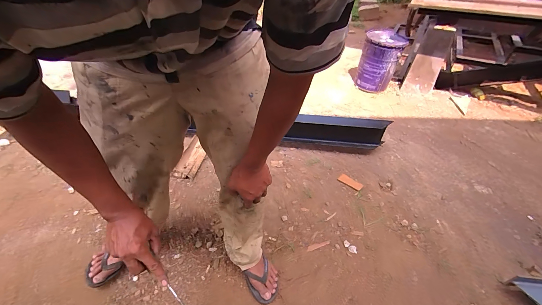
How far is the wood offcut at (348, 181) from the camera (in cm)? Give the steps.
Edge pixels: (339, 176), (361, 188)
Real span ≈ 13.0 cm
Apparent span = √((361 - 339)² + (188 - 176)²) = 25 px
Focal length ≈ 250 px
Distance = focal length · real span / apparent span = 250 · 13.0 / 25 = 130.0 cm
